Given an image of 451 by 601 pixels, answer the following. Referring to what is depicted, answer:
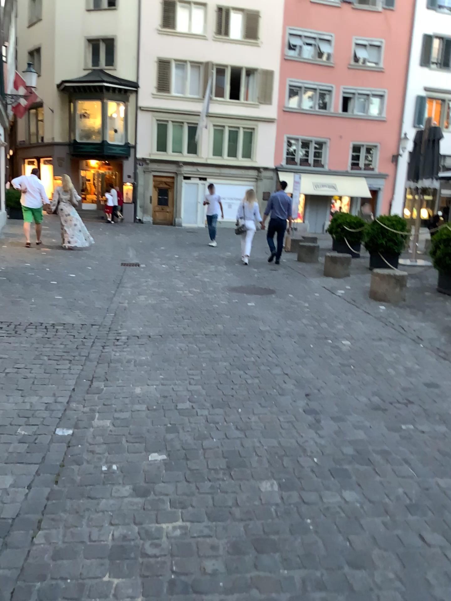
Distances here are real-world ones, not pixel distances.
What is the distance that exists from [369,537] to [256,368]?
80.3 inches

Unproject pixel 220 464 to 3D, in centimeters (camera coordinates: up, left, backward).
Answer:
(-86, 2, -250)

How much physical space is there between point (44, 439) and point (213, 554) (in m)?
1.27

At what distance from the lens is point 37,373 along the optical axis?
3.63 meters

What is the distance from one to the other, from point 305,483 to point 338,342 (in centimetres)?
263

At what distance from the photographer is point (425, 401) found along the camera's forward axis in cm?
350

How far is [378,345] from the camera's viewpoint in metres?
4.89

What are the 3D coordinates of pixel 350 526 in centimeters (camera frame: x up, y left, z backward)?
(-97, -52, -207)

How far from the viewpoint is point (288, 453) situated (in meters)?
2.65

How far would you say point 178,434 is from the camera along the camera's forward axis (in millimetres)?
2816

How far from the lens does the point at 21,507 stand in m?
2.12

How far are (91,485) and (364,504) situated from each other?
1.24 metres

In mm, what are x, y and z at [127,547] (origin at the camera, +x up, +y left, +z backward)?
(-962, 371, -1890)

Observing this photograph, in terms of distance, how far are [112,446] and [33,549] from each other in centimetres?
81

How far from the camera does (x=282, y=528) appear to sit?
2035mm

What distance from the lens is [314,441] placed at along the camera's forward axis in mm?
2797

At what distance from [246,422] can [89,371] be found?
1400 millimetres

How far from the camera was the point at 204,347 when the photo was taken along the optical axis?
4477 mm
